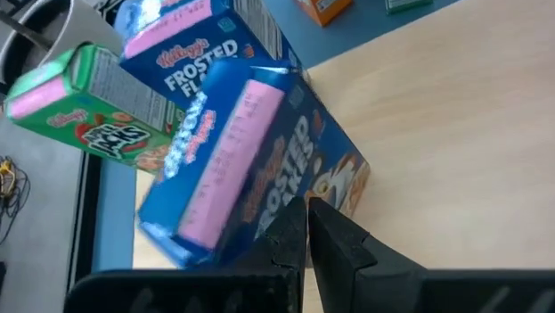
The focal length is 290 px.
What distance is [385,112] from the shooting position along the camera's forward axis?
0.678 ft

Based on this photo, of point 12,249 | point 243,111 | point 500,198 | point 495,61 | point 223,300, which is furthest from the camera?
point 12,249

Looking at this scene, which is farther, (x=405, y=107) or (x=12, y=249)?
(x=12, y=249)

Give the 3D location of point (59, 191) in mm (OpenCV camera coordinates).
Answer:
(-1514, 241, 1995)

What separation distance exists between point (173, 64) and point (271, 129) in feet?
0.28

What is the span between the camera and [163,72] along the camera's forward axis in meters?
0.16

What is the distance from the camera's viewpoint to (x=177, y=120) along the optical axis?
0.23 metres

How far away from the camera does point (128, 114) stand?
0.19 m

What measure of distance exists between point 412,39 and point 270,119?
168 mm

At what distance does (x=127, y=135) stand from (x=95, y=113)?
0.03 metres

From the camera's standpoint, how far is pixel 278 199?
4.47 inches

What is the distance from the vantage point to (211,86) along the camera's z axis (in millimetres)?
111

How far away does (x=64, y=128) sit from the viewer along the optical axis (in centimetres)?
19.8

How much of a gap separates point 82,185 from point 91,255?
95mm

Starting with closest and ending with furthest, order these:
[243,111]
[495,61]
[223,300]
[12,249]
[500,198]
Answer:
[223,300], [243,111], [500,198], [495,61], [12,249]

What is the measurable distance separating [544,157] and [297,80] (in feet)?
0.51

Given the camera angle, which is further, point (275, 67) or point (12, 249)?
point (12, 249)

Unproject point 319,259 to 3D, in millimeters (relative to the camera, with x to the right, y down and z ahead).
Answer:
(12, 30, 85)

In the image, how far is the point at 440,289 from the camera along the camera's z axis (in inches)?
1.38

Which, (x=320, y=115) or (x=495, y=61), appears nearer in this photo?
(x=320, y=115)

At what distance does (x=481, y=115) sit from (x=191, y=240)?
18.7 centimetres

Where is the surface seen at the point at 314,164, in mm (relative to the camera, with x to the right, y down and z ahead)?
(17, 4, 133)

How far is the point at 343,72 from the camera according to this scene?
0.752ft
